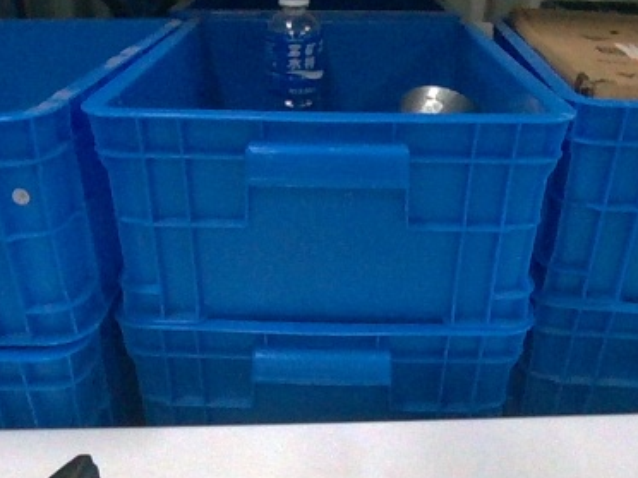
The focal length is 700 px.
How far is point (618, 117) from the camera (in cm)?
47.2
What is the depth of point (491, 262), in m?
0.49
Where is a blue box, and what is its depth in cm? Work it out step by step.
Position in the image: (354, 213)
Endpoints: (108, 169), (551, 169)
Apparent size = 551 - 108 = 443 px
Physical size: about 28.9 cm
Depth = focal length * physical size / apparent size = 700 * 28.9 / 443 = 45.7 cm
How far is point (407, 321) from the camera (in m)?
0.52
